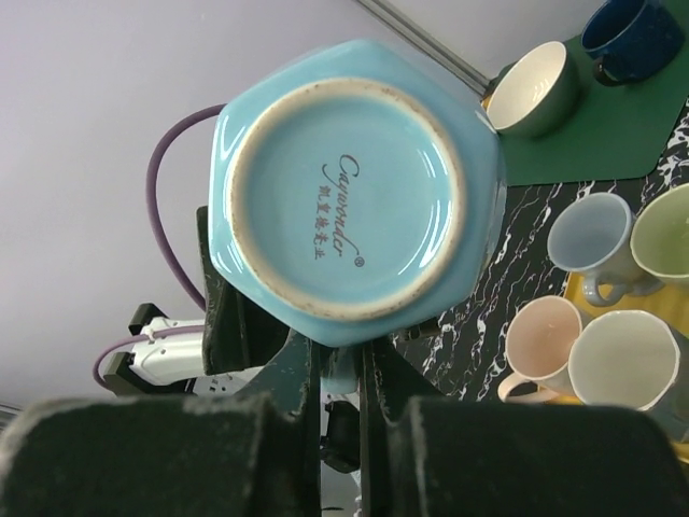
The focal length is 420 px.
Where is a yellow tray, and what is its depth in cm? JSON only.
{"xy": [669, 304], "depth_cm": 40.7}
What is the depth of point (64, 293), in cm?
76.6
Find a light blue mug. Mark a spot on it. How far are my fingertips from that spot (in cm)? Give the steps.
Where the fingertips would meet: at (343, 318), depth ≈ 14.9 cm
Light blue mug: at (589, 236), depth ≈ 44.5 cm
Forward = object depth - fingertip depth = 44.5 - 14.9 = 29.6 cm
Right of the fingertips ≈ 25.8 cm
Down from the fingertips ≈ -4.8 cm
Straight-line distance = sqrt(forward^2 + right^2 + down^2) = sqrt(29.6^2 + 25.8^2 + (-4.8)^2) = 39.6 cm
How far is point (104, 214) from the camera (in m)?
0.769
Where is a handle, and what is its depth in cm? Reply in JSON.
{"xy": [515, 379], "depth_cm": 43.0}
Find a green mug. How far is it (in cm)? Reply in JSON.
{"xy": [661, 228], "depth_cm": 37.8}
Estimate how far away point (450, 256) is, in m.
0.081
